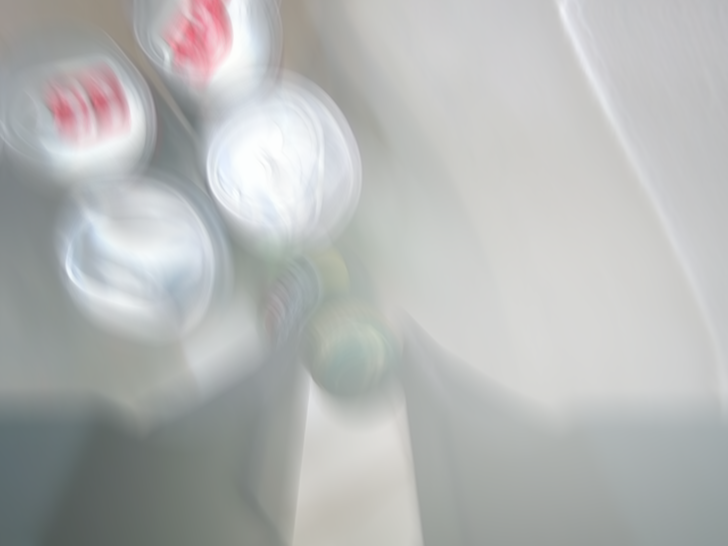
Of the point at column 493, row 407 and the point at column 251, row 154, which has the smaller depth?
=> The point at column 493, row 407
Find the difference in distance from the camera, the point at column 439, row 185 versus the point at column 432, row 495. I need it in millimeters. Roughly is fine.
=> 87 millimeters
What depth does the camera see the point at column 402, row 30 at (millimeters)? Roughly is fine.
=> 130 millimeters
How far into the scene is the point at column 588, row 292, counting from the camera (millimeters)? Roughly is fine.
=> 128 millimeters
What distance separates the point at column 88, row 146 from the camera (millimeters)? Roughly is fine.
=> 153 millimeters
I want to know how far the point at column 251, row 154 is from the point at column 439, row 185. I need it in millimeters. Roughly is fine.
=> 68 millimeters
